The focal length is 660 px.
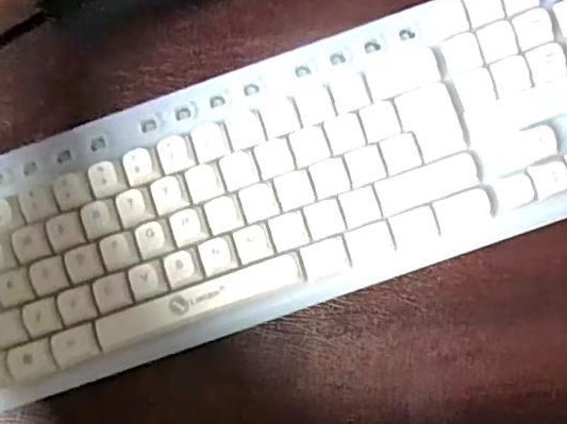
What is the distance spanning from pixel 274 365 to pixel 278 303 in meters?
0.04

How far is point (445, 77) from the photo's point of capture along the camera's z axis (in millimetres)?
333

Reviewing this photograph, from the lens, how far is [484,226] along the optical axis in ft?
1.06

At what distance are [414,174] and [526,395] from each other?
0.412 ft

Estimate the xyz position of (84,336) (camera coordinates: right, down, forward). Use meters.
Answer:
(-0.099, 0.063, 0.332)

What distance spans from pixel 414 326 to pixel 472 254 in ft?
0.16

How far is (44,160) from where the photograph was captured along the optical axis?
355mm

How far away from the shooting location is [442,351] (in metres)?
0.33

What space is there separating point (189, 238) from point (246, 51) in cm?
11.6

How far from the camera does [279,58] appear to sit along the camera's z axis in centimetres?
35.1

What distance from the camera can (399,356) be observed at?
33.1cm

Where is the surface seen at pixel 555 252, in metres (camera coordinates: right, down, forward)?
(0.140, 0.021, 0.328)

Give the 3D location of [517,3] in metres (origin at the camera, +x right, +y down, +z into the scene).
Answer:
(0.120, -0.106, 0.334)

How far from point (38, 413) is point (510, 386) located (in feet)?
0.80

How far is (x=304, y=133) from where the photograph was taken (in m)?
0.34

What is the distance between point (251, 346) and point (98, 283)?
0.274ft

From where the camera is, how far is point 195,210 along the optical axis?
333 millimetres

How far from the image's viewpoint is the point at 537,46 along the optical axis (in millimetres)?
329
